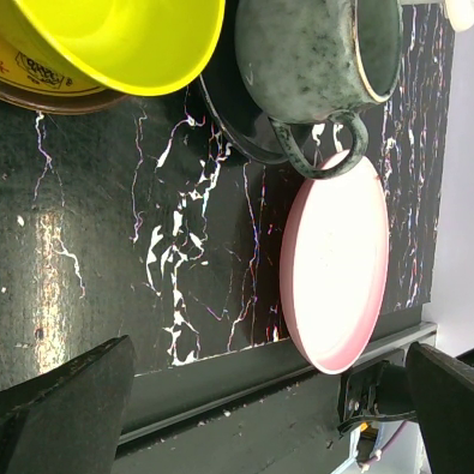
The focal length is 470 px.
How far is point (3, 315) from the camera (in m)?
0.196
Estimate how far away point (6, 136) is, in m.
0.189
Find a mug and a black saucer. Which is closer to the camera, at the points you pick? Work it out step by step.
Mug: pixel (318, 60), depth ≈ 25.0 cm
Black saucer: pixel (244, 123), depth ≈ 30.6 cm
Compare the depths: 25.0 < 30.6
Answer: mug
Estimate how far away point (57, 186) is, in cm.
20.9
